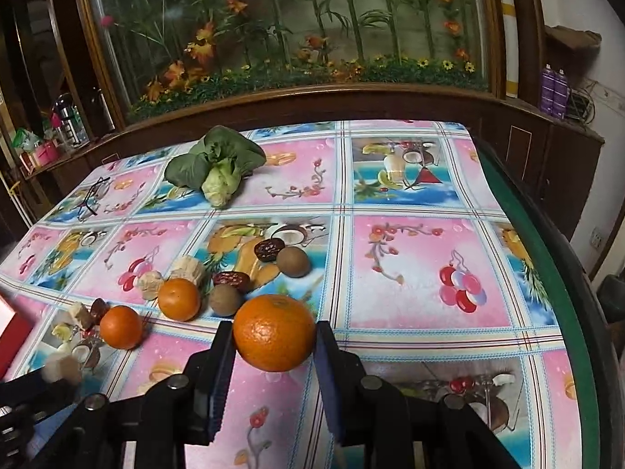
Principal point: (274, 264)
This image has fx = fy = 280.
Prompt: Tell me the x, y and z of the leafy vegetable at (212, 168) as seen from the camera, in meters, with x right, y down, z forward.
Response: (-0.064, -0.098, 0.291)

